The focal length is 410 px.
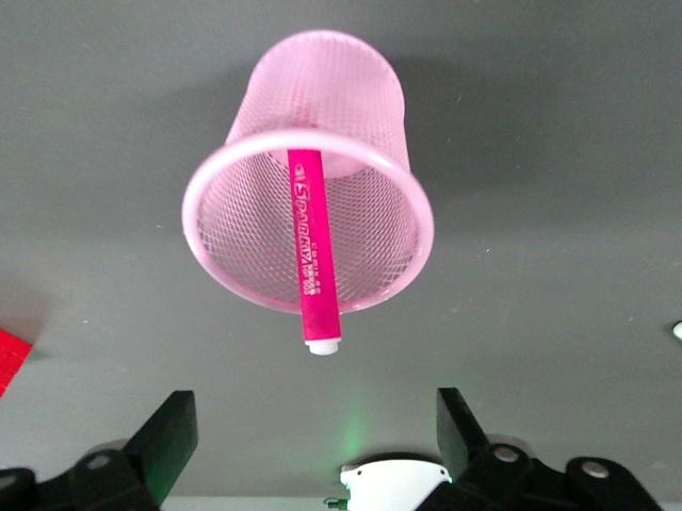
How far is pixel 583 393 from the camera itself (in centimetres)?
43.8

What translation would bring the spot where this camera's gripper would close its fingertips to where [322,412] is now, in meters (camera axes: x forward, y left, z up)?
(0.331, 0.016, -0.121)

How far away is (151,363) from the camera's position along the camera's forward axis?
0.42 metres

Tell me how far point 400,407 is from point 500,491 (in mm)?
408

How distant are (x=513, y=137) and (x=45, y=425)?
660 mm

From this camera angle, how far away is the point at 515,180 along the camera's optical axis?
9.69 inches

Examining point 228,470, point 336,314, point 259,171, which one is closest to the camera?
point 336,314

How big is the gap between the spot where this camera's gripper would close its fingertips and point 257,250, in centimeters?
7.7

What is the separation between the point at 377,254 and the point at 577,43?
13.5 centimetres

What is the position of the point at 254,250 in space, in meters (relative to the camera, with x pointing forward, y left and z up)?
(0.189, 0.041, 0.004)

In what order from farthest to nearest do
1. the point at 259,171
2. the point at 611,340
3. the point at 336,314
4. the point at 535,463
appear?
the point at 611,340, the point at 259,171, the point at 336,314, the point at 535,463

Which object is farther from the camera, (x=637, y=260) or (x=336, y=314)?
(x=637, y=260)

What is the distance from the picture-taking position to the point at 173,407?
0.13 m

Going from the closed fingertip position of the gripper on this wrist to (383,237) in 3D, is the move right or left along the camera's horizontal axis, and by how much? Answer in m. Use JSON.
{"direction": "right", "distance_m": 0.028}

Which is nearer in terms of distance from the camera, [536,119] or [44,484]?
[44,484]

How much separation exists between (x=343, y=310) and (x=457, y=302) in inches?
6.99

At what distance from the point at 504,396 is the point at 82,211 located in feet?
1.41

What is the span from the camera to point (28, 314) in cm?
36.2

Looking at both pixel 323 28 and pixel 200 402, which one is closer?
pixel 323 28

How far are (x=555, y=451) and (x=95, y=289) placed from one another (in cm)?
59.9

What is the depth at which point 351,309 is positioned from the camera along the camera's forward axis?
18.0 centimetres

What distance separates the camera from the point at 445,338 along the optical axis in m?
0.37

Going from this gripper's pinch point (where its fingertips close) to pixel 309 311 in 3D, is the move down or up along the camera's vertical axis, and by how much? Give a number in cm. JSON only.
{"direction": "up", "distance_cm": 4.2}

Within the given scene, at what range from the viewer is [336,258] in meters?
0.20

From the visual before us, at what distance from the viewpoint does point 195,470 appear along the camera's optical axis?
68.2 centimetres

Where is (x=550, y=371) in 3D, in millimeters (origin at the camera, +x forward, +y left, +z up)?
(407, -204, -110)

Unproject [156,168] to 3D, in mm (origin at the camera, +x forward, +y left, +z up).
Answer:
(247, 113, 55)
